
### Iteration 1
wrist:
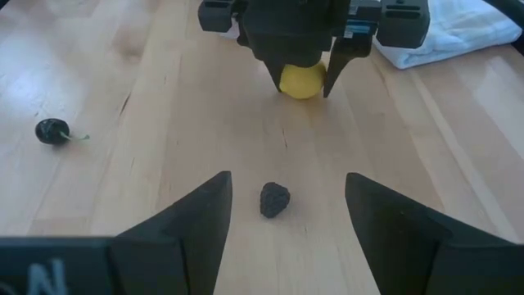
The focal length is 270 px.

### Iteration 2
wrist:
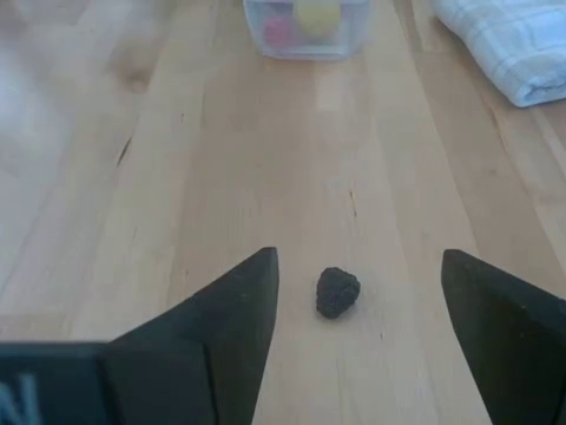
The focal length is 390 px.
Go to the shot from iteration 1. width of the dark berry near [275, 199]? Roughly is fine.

22 mm.

